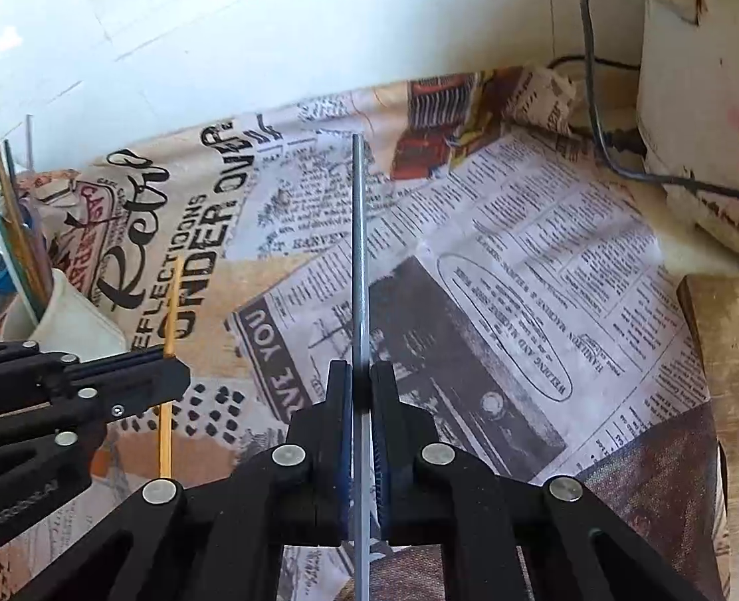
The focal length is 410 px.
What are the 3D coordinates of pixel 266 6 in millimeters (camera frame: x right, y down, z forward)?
(-93, -268, 298)

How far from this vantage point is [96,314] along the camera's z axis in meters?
0.293

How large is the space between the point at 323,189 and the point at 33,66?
1.361ft

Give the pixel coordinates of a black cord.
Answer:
(589, 36)

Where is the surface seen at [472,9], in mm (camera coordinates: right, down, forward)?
(96, -258, 293)

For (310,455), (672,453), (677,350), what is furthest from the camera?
(677,350)

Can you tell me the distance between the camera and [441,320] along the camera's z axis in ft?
0.867

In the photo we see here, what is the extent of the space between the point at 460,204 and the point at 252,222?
190 mm

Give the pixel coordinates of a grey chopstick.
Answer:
[357,247]

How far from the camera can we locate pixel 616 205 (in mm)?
279

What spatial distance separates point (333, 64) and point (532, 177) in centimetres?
21.7

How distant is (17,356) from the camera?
0.129m

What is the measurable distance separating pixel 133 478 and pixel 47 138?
1.561ft

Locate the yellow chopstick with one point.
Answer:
[174, 300]

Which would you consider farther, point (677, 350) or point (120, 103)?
point (120, 103)

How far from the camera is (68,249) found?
0.451 metres

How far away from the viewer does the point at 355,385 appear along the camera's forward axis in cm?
12.0

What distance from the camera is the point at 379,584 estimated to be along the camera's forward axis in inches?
7.32

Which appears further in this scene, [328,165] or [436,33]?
[328,165]

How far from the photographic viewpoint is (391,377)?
113 millimetres
